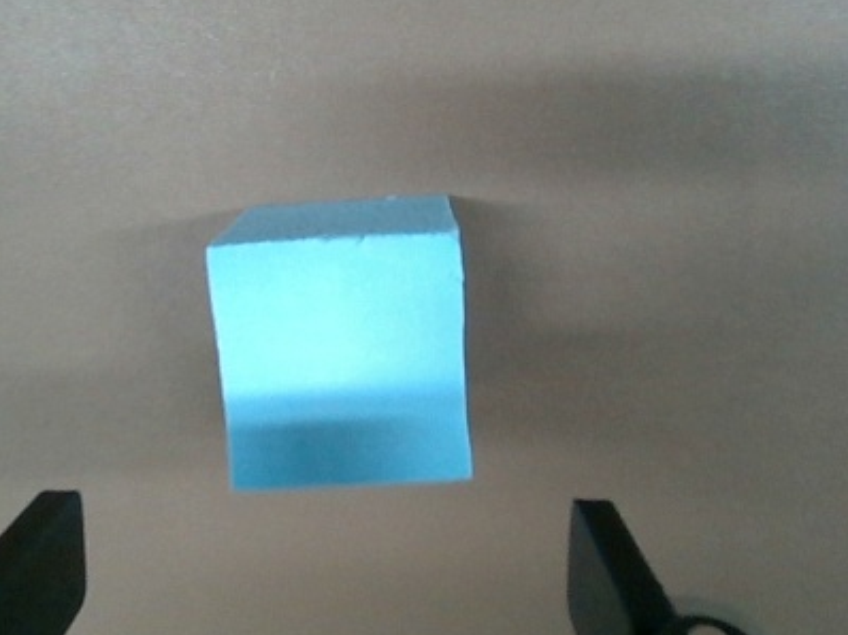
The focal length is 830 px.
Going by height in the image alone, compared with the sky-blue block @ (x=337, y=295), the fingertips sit lower.
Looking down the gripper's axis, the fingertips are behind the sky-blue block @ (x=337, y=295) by 2.9 centimetres.
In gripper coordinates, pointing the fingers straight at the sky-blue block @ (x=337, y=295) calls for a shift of 0.1 centimetres right and 4.6 centimetres up.
